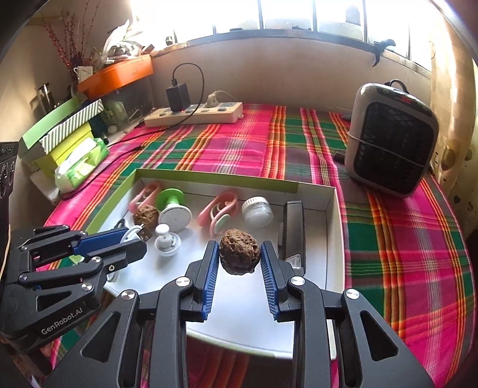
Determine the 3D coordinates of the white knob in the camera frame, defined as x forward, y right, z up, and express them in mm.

(154, -64, -35)

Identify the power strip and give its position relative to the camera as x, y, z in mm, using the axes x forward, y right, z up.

(371, -96, 189)

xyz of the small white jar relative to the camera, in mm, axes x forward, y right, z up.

(162, 17, -8)

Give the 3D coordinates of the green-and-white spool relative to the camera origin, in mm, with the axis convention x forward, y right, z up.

(162, -60, -6)

